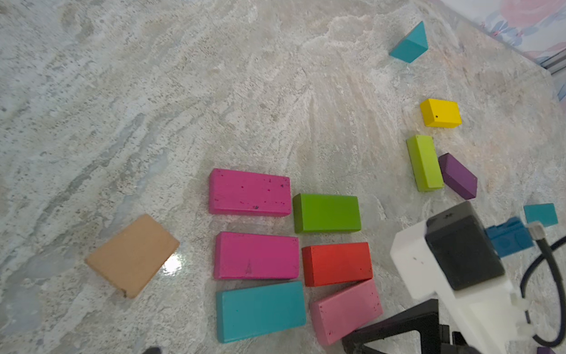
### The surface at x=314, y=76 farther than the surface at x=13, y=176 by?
124 millimetres

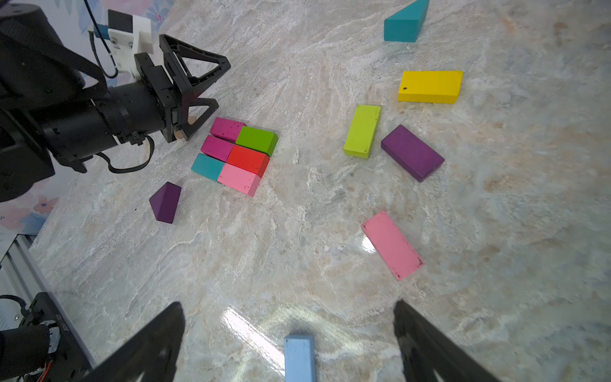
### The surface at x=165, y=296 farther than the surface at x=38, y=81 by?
124 millimetres

